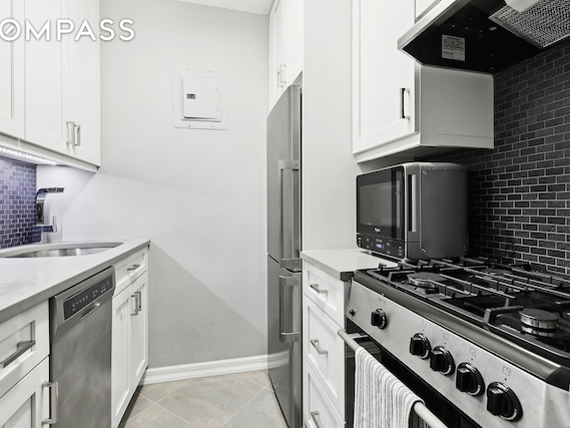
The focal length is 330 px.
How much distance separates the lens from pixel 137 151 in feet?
7.45

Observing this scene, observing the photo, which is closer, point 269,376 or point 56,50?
point 56,50

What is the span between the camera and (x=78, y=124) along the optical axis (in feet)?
6.01

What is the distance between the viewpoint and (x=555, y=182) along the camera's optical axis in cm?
111

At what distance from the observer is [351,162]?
1792 mm

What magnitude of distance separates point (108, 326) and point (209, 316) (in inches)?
40.4

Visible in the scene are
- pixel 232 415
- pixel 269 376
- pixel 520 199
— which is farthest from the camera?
pixel 269 376

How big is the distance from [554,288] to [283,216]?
3.85ft

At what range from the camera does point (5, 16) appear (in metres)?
1.19

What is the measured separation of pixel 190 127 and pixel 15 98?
46.2 inches

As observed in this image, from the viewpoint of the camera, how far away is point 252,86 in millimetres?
2459

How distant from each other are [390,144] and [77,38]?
1770 millimetres

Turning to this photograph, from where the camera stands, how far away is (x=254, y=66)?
8.07ft

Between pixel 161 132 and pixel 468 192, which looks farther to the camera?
pixel 161 132

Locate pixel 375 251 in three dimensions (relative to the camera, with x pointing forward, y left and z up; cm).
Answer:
(154, -41, -17)

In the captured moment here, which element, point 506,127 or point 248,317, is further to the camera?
point 248,317

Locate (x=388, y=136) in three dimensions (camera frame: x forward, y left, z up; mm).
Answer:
(1428, -435, 326)

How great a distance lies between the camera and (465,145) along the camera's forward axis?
130 cm

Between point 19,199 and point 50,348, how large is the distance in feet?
4.47

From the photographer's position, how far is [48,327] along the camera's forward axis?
933mm

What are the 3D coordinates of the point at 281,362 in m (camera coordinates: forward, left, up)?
(1.90, 0.02, -0.84)

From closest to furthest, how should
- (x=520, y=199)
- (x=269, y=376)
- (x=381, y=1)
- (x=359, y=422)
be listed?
(x=359, y=422) → (x=520, y=199) → (x=381, y=1) → (x=269, y=376)

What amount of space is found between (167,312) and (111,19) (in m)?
2.02
